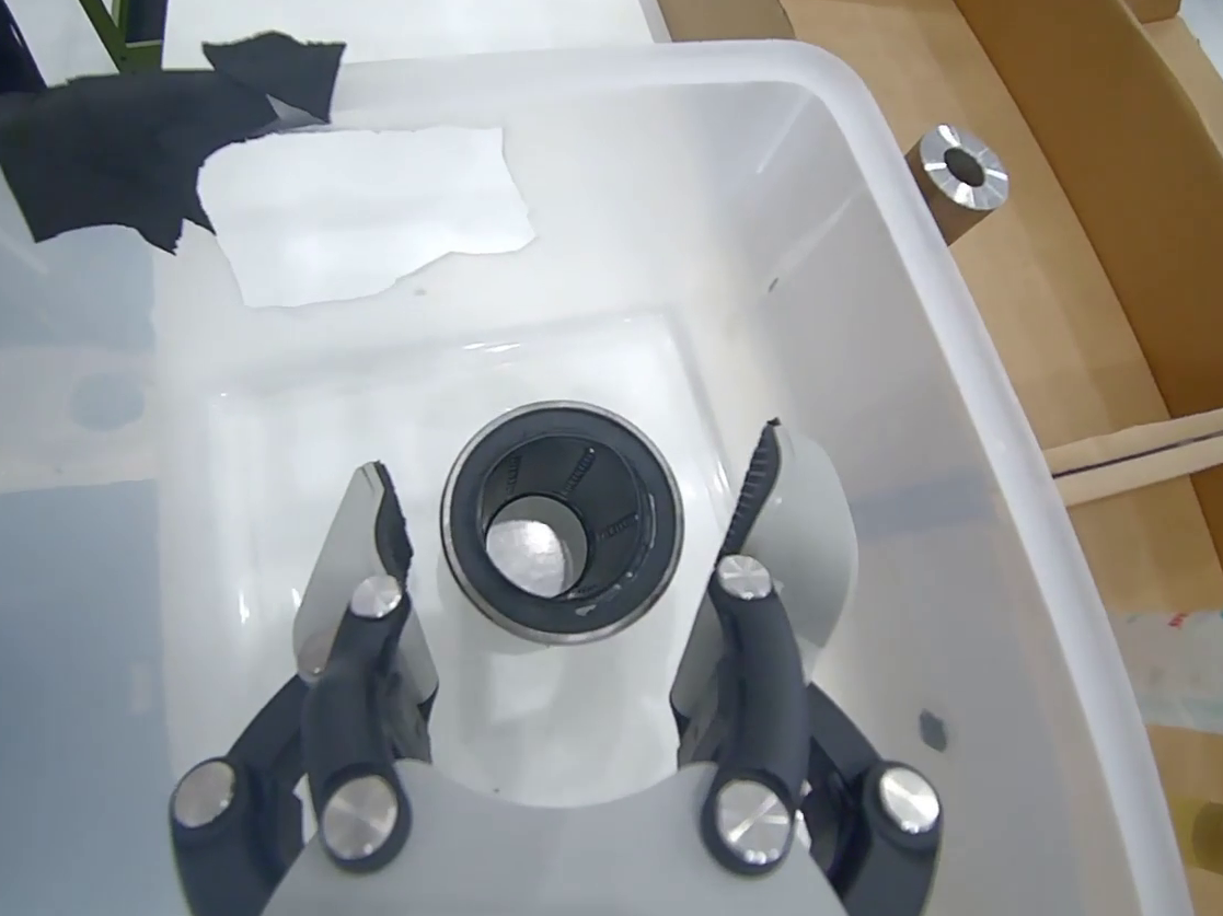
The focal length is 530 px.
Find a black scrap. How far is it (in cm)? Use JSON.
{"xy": [114, 142], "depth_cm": 9.1}
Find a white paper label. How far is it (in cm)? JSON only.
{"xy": [369, 223], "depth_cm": 12.7}
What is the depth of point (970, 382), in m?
0.099
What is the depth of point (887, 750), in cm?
14.1
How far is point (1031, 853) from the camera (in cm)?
10.1
